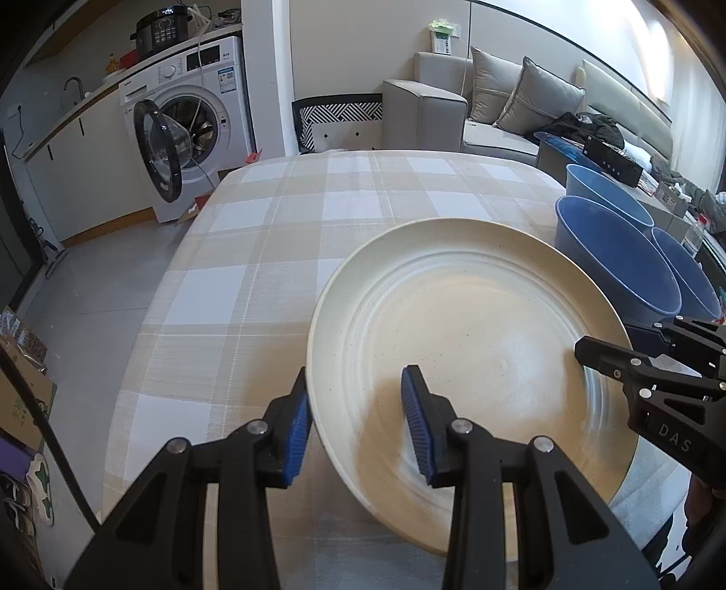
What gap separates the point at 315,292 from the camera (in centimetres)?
24.3

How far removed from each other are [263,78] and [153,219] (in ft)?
3.32

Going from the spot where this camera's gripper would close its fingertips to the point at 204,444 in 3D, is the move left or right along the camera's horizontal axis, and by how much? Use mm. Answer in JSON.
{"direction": "left", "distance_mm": 48}

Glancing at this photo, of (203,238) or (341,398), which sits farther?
(203,238)

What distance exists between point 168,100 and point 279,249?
1152 mm

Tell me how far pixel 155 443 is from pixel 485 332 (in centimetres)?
23.8

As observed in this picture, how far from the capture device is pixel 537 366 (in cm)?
13.7

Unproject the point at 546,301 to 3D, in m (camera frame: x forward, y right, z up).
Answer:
(0.165, 0.132, 0.000)

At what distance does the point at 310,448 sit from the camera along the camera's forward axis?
0.509 ft

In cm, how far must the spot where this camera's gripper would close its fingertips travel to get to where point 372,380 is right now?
0.7

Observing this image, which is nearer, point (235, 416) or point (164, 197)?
point (235, 416)

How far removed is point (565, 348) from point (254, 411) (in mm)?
211

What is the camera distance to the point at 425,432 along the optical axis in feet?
0.25

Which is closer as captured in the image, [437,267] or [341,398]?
[341,398]

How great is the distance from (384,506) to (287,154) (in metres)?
1.35

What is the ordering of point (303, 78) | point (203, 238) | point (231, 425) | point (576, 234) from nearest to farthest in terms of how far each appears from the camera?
point (231, 425) → point (576, 234) → point (203, 238) → point (303, 78)

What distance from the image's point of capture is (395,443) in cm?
11.1

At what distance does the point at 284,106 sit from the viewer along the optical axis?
1.01 meters

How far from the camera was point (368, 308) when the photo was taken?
0.15 m

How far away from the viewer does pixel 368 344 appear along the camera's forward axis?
0.14 metres

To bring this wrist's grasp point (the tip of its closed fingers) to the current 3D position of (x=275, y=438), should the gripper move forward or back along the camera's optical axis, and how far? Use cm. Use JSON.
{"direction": "back", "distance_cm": 5.8}

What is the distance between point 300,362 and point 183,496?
0.15m

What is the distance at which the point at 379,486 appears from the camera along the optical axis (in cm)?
8.8

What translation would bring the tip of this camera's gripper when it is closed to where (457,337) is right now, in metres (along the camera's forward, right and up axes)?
(0.018, 0.055, 0.014)

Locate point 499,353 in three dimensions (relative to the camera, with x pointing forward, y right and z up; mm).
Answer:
(142, 79, -30)

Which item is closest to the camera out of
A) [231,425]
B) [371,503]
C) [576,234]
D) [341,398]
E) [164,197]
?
[371,503]

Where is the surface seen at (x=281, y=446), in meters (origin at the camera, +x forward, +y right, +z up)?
(0.070, -0.023, -0.042)
